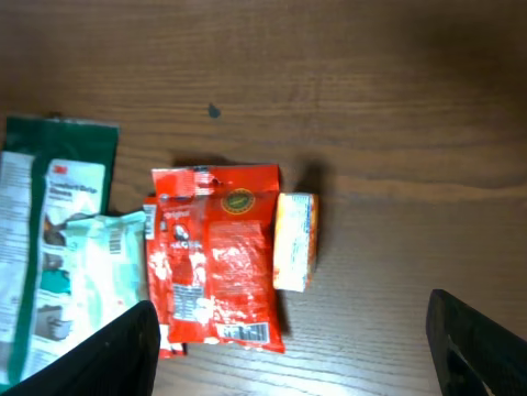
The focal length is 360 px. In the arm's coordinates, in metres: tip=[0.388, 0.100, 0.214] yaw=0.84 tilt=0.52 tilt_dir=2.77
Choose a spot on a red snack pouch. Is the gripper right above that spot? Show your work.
Red snack pouch: pixel (217, 199)
Going straight down, the gripper lands at: (335, 250)
Offset right in the picture: about -0.101 m
Offset up in the picture: about 0.044 m
Picture right, in the arm's axes = (cos(yaw), sin(yaw)) = (cos(0.84), sin(0.84)) = (0.667, 0.745)
Picture up, in the arm's axes = (-sin(yaw), cos(yaw)) = (-0.745, 0.667)
Move = offset right * picture right + offset up * picture up = -0.101 * (0.667, 0.745) + 0.044 * (-0.745, 0.667) = (-0.100, -0.046) m
New position = tip + move = (0.388, 0.100) + (-0.100, -0.046) = (0.288, 0.054) m
Length of the move = sqrt((-0.100)^2 + (-0.046)^2) = 0.110 m
Lined up (within 0.02 m)? 0.110 >= 0.02, so no
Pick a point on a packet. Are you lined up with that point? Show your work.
Packet: pixel (57, 155)
Going straight down, the gripper lands at: (335, 250)
Offset right in the picture: about -0.281 m
Offset up in the picture: about 0.089 m
Picture right, in the arm's axes = (cos(yaw), sin(yaw)) = (cos(0.84), sin(0.84)) = (0.667, 0.745)
Picture up, in the arm's axes = (-sin(yaw), cos(yaw)) = (-0.745, 0.667)
Move = offset right * picture right + offset up * picture up = -0.281 * (0.667, 0.745) + 0.089 * (-0.745, 0.667) = (-0.254, -0.150) m
New position = tip + move = (0.388, 0.100) + (-0.254, -0.150) = (0.134, -0.050) m
Length of the move = sqrt((-0.254)^2 + (-0.150)^2) = 0.295 m
Lined up (within 0.02 m)? 0.295 >= 0.02, so no
